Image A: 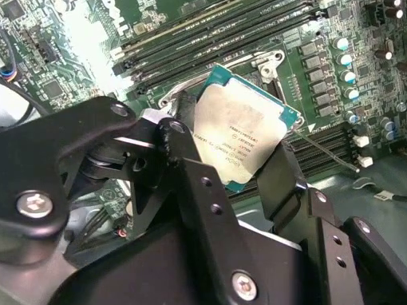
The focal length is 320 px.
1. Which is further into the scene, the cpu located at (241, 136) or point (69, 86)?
Point (69, 86)
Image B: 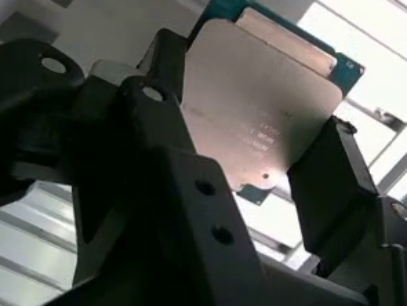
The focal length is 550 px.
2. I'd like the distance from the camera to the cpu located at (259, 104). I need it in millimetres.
142 millimetres
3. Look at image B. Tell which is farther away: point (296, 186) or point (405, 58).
Point (405, 58)
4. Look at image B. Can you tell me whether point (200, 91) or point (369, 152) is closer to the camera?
Point (200, 91)
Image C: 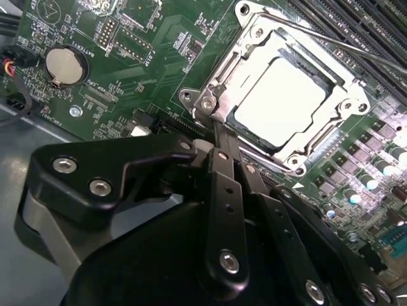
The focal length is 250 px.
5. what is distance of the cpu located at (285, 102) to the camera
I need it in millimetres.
149 millimetres
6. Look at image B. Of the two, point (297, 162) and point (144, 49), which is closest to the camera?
Point (297, 162)
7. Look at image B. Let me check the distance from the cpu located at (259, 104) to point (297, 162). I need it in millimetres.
21 millimetres
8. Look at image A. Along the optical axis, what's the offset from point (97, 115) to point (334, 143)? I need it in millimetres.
168 millimetres
